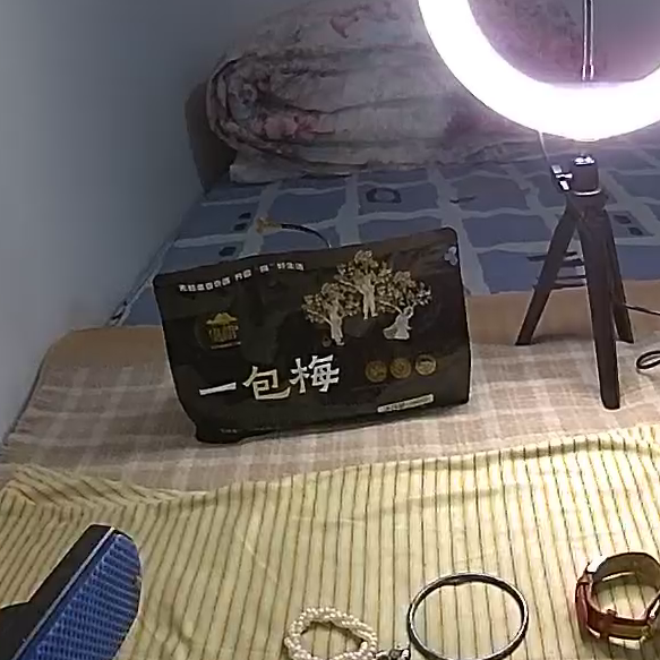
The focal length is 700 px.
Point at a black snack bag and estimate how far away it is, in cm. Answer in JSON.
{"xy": [276, 342], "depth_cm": 53.6}
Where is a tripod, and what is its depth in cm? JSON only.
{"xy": [584, 224], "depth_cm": 55.7}
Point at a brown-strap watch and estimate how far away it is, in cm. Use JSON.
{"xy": [641, 566], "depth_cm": 39.5}
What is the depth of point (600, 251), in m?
0.562
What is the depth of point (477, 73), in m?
0.480
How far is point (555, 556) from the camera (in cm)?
42.3
